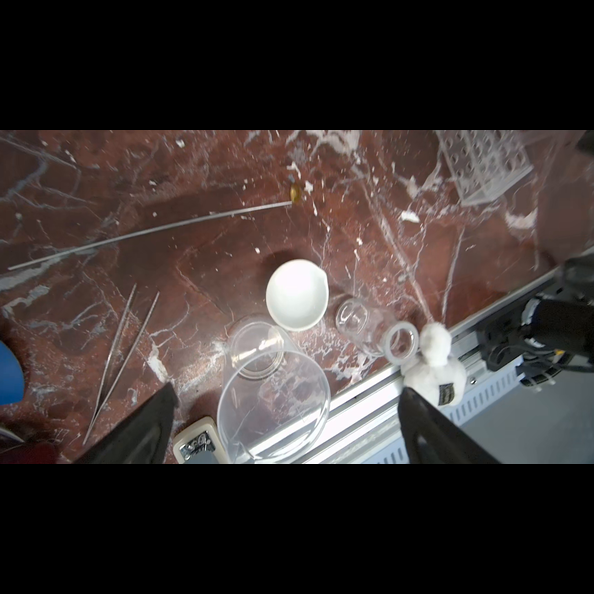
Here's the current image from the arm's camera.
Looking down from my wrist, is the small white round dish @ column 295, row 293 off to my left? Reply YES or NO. NO
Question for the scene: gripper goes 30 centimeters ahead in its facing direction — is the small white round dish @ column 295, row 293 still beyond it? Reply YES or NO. NO
